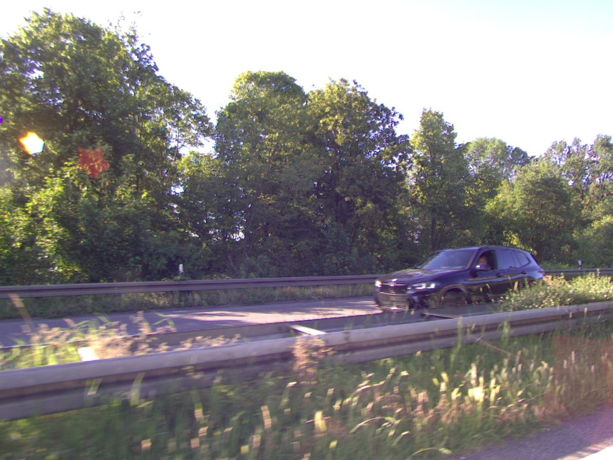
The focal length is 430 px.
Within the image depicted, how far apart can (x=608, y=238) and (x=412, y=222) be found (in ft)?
81.2

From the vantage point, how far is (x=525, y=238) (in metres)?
53.0

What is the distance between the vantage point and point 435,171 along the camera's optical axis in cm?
2548

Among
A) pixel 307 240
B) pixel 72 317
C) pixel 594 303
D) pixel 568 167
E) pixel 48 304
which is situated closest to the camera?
pixel 594 303

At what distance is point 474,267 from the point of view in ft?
33.7

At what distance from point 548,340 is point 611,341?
1.23 metres

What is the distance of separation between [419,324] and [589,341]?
2.76m

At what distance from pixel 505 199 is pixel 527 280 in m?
56.4

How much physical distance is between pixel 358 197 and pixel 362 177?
97 centimetres

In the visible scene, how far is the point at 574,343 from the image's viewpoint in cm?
557

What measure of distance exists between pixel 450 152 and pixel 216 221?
13.0 meters

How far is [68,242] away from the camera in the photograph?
14.2 metres

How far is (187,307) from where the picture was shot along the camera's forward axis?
40.0 ft

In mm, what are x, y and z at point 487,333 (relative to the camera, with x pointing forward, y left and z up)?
(5093, -2064, -1144)

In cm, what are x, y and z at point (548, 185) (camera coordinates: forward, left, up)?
(5355, -2850, 501)

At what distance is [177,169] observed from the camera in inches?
1575

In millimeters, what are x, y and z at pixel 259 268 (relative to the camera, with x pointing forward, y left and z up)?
(18474, 2027, -1612)

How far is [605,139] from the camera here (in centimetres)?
5909

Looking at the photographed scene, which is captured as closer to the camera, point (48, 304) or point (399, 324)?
point (399, 324)

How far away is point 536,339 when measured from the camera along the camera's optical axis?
5.45 metres

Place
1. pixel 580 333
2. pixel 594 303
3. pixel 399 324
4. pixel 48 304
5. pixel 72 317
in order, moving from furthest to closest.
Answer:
pixel 48 304 → pixel 72 317 → pixel 594 303 → pixel 580 333 → pixel 399 324

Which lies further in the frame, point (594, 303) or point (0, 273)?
point (0, 273)

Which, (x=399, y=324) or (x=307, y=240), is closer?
(x=399, y=324)
